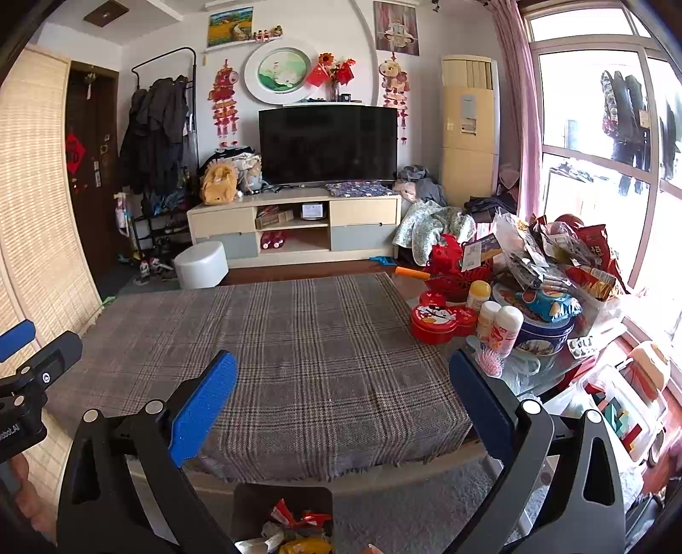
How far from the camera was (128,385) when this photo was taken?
0.38 meters

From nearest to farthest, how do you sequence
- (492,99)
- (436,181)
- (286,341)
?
(286,341) < (492,99) < (436,181)

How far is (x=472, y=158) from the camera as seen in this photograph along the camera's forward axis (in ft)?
5.37

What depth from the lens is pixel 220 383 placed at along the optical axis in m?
0.10

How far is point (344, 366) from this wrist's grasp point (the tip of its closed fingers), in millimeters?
366

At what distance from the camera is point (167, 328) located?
1.832ft

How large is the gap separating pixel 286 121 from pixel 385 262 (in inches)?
50.95

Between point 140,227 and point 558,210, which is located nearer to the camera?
point 558,210

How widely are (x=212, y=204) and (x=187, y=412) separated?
1.79m

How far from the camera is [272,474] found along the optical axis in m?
0.35

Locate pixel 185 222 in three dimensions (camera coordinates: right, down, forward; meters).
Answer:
(-1.263, -0.474, 1.848)

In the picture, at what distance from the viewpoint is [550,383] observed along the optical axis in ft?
1.44

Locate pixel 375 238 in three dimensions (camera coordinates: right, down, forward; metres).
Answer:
(0.244, -0.292, 1.792)

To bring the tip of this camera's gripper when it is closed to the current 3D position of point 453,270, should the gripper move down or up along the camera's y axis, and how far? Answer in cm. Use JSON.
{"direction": "up", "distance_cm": 6.0}

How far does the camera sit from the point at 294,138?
175.9 cm

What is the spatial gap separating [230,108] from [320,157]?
89.2cm

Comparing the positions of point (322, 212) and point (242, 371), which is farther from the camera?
point (322, 212)

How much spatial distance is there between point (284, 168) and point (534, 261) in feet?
5.94

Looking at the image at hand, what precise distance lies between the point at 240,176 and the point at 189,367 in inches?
63.73

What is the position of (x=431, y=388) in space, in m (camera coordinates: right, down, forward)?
(0.161, 0.190, 0.414)

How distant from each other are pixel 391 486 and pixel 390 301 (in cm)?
51.7

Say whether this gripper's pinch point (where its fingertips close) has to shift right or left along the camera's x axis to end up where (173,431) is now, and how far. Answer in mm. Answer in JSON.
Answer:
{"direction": "left", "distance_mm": 55}

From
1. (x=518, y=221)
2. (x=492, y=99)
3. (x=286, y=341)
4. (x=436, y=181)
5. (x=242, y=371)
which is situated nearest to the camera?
(x=242, y=371)

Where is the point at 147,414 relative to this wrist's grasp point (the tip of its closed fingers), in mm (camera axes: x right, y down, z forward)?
(-65, 8, -68)

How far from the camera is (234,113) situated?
5.569ft

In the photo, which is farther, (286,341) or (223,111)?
(223,111)

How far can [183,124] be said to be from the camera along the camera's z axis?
1.40 metres
